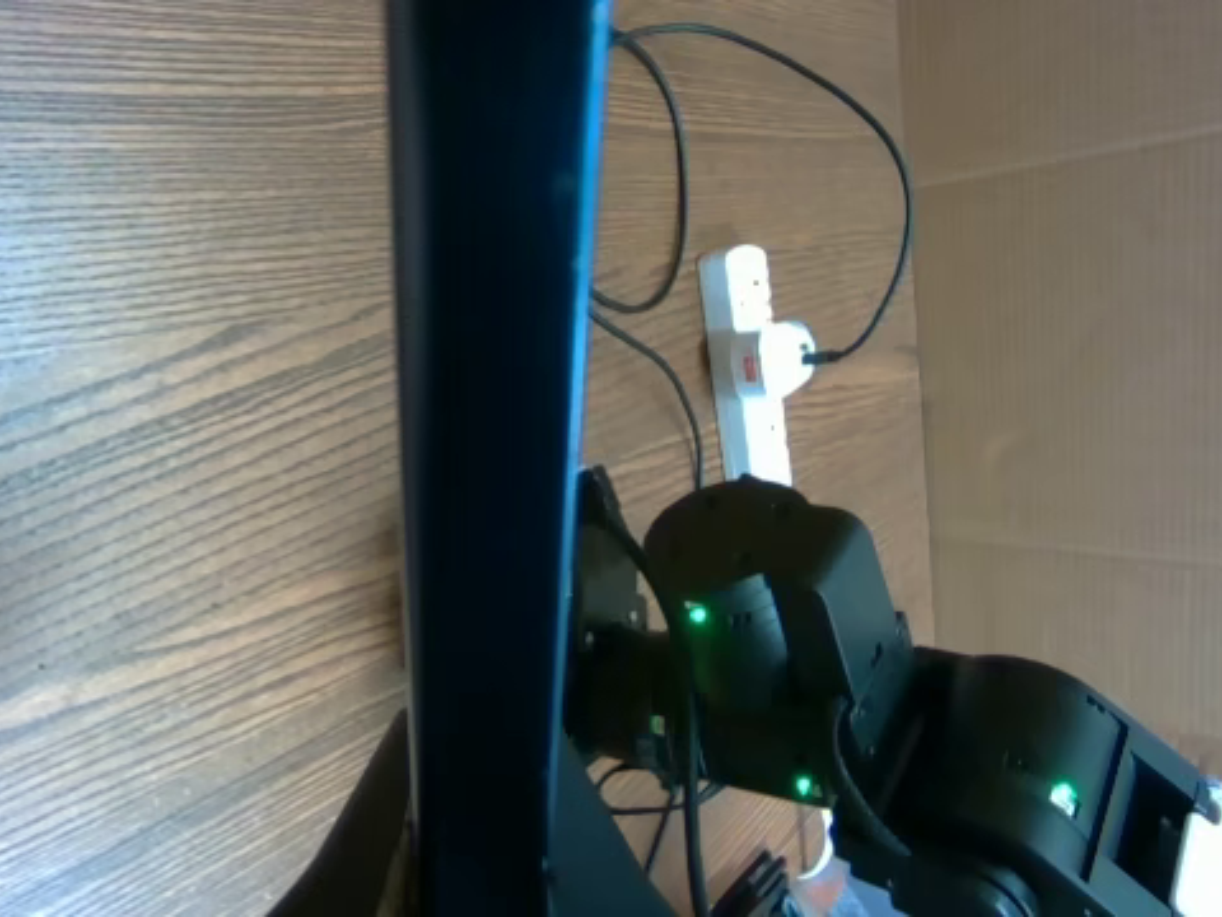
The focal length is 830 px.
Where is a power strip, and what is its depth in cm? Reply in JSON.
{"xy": [759, 345], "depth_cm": 55.8}
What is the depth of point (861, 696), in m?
0.262
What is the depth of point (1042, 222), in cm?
77.5
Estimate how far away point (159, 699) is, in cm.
33.5
